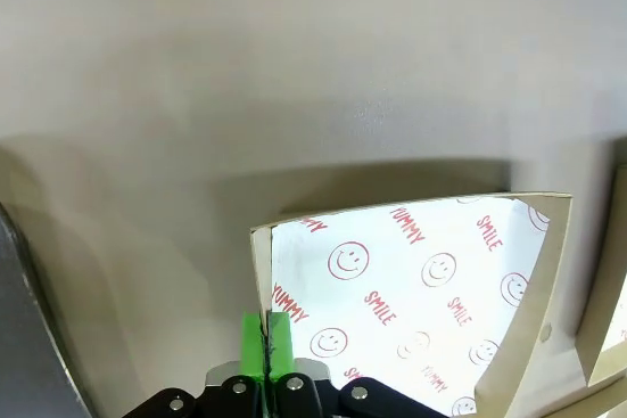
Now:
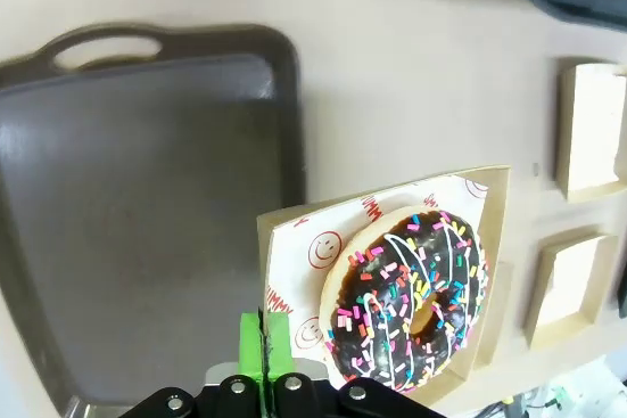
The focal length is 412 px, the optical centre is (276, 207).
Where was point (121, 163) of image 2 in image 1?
out of view
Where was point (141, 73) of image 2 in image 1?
out of view
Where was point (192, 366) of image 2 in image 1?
out of view
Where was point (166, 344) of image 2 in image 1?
out of view
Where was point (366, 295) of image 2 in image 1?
out of view
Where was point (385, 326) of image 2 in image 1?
out of view
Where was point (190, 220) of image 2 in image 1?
out of view
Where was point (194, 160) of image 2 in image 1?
out of view
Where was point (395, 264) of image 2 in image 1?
out of view
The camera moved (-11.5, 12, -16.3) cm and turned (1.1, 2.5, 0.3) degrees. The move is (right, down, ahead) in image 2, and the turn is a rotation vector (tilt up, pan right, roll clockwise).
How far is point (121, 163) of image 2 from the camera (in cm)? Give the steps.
Same point in image 1: out of view, so can't triangulate
Depth ≈ 31.8 cm
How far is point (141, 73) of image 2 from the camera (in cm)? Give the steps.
Same point in image 1: out of view, so can't triangulate
Depth ≈ 29.8 cm
